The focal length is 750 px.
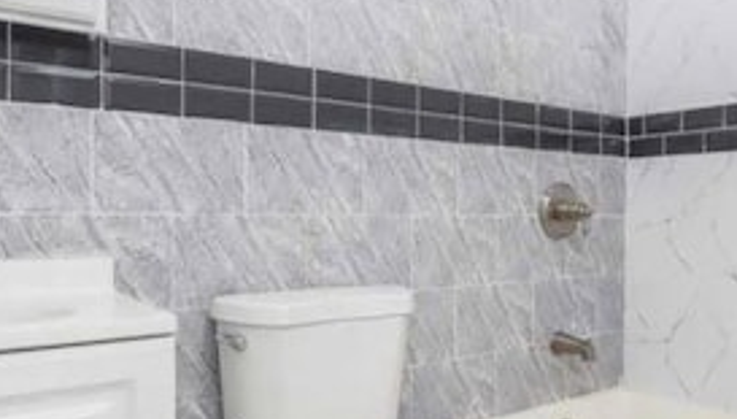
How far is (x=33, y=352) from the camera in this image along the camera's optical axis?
3.02 feet

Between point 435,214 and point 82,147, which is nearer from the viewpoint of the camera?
point 82,147

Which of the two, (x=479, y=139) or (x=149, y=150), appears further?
(x=479, y=139)

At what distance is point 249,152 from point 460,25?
58 cm

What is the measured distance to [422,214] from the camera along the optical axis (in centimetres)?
176

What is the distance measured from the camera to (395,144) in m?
1.73

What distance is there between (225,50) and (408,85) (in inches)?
16.7

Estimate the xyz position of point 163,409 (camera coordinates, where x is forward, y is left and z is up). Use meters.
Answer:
(0.99, 0.25, -0.25)

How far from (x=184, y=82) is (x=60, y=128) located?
0.77ft

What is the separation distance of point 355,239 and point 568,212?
0.64 meters

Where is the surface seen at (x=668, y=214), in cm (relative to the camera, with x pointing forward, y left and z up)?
(199, -84, -1)

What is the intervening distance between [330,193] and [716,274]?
40.8 inches

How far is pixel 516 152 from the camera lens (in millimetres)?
1893

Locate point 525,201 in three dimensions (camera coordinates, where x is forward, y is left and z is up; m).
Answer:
(1.90, -0.41, 0.02)

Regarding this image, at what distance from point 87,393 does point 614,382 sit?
153 centimetres

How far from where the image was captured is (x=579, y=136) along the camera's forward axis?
6.58ft

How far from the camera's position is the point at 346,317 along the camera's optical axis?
1461 mm

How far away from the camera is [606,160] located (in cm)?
207

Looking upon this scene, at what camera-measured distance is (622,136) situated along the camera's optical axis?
2.10m

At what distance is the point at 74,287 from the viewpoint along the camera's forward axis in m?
1.38

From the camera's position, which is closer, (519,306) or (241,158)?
(241,158)
